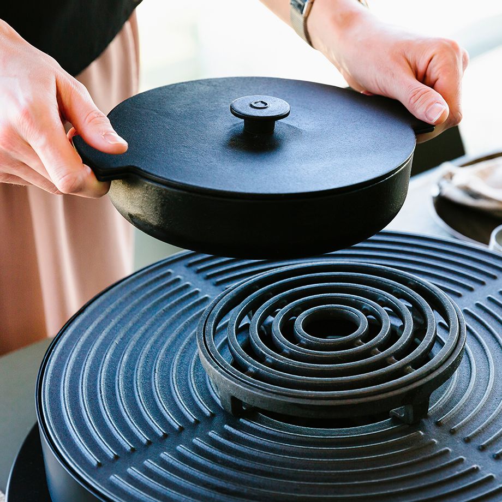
Query: The cast iron lid near x=256, y=142, the lid knob: bigger? Answer in JSON.
Result: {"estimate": "cast iron lid"}
Query: What size is the concentric ring grate near x=331, y=362 along its longest edge? Report lengths in inches. Answer in JSON.
Result: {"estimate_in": 9.1}
